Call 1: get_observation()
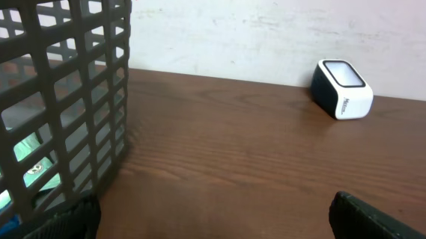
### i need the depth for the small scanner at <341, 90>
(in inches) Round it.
18

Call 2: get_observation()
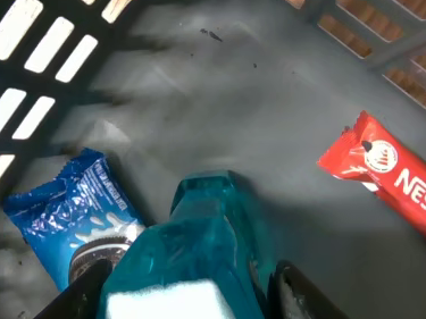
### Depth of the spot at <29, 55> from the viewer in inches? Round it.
5

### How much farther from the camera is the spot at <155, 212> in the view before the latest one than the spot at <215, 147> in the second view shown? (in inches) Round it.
3

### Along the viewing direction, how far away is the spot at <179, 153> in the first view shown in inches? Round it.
14

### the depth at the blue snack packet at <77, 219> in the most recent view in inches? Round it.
7

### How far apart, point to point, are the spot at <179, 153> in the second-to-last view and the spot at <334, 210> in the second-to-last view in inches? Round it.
11

